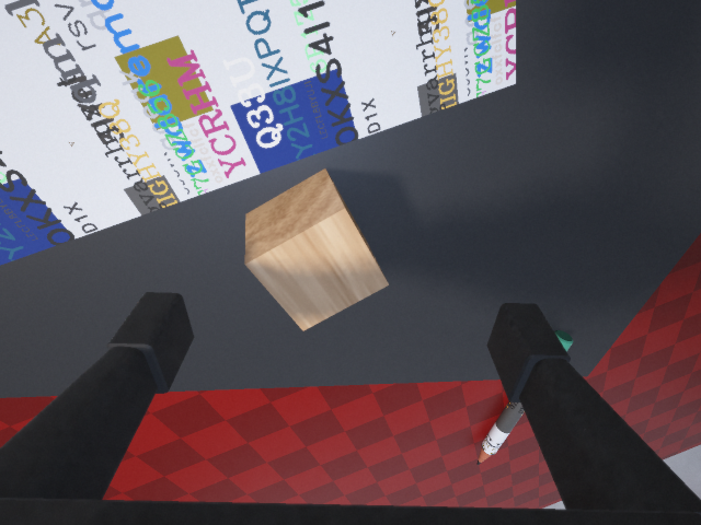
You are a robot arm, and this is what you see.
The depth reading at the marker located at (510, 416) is 269mm.
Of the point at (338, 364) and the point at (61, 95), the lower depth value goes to the point at (61, 95).
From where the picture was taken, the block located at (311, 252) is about 123mm away.
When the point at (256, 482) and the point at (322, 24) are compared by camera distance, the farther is the point at (256, 482).
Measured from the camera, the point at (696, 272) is 242mm away.
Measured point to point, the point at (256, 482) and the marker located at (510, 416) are 188mm apart.
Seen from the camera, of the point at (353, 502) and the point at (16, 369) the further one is the point at (353, 502).
